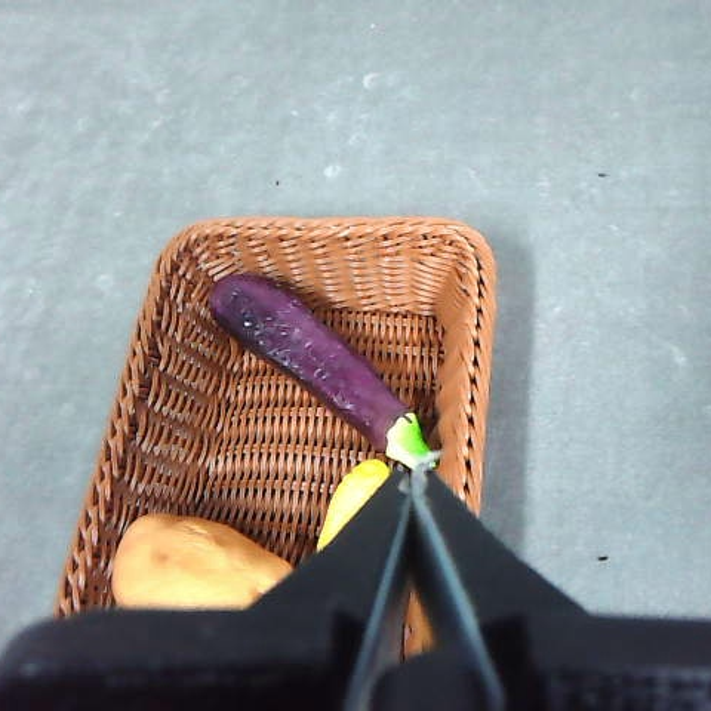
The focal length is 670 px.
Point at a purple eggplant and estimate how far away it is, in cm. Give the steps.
Position in the image: (304, 351)
Opposite edges: (308, 388), (344, 343)
Apparent size = sqrt((344 - 308)^2 + (388 - 343)^2) = 58 px
Real size: about 3.1 cm
Distance from the camera = focal length * real size / apparent size = 670 * 3.1 / 58 = 35.8 cm
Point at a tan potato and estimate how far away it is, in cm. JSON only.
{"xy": [188, 563], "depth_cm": 30.4}
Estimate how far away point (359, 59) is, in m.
0.512
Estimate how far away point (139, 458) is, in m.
0.351
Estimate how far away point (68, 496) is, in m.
0.401
